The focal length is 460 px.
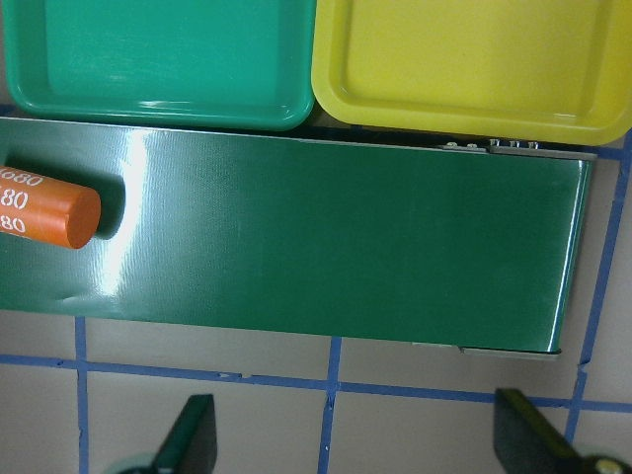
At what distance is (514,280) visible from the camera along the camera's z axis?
1.155 feet

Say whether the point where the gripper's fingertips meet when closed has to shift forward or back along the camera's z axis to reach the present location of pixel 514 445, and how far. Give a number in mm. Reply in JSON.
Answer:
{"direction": "back", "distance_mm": 31}

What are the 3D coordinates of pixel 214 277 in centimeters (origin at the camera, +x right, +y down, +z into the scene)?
(-8.1, 3.2, 35.8)

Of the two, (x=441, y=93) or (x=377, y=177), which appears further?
(x=441, y=93)

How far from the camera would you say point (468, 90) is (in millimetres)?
389

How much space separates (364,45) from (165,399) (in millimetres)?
382

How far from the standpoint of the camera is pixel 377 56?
0.39m

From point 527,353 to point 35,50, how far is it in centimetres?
47.4

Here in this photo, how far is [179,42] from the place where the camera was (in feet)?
1.27

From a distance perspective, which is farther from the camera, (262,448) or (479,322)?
(262,448)

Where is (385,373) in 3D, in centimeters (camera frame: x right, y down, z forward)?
(6.5, 13.3, 44.6)

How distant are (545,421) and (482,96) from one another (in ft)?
1.07

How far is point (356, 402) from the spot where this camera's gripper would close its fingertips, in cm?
31.2

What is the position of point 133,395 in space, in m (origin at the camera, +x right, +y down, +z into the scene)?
(-0.184, 0.158, 0.458)

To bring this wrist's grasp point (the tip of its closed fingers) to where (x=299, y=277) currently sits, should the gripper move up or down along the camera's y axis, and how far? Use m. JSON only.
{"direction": "up", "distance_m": 0.026}

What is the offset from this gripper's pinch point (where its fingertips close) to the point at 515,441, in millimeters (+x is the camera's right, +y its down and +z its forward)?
(44, 0, -32)

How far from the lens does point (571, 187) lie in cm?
33.7

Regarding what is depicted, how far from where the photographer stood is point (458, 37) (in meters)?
0.38

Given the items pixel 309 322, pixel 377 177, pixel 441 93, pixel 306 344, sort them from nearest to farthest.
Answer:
pixel 377 177 → pixel 309 322 → pixel 441 93 → pixel 306 344

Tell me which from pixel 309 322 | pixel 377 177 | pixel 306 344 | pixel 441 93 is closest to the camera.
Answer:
pixel 377 177

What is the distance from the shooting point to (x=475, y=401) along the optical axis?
17.71 inches

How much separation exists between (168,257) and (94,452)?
265 mm

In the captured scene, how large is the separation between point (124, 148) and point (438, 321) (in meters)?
0.27

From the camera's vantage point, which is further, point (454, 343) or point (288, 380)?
point (288, 380)

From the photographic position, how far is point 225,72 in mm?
391

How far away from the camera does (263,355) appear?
445 mm

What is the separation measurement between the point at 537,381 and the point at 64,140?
1.529 ft
